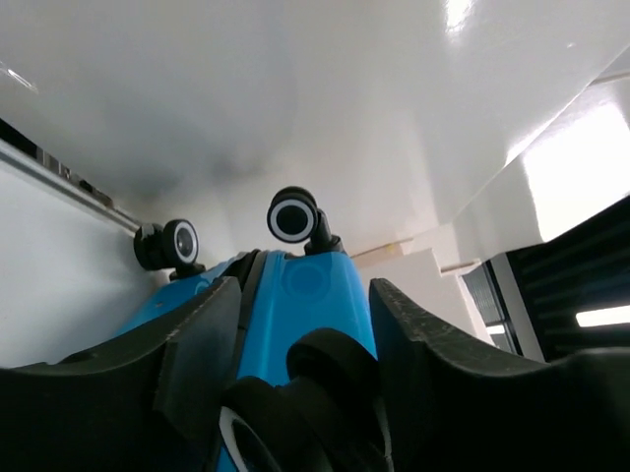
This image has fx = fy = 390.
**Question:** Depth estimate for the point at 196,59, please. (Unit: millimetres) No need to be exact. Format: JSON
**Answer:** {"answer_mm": 266}

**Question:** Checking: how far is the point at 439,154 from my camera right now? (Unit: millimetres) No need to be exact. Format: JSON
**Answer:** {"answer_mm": 543}

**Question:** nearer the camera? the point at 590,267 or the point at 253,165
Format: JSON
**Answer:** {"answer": "point at 253,165"}

